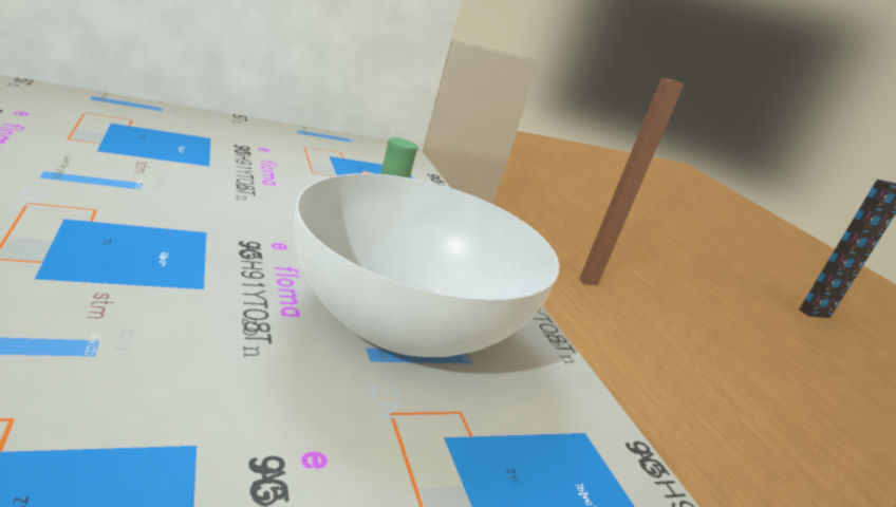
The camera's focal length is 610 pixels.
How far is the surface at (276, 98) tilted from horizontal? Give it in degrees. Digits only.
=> 90
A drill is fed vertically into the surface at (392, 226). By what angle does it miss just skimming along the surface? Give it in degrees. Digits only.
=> 30
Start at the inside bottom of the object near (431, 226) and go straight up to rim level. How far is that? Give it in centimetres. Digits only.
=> 8.8
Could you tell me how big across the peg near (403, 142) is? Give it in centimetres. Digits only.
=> 3.3
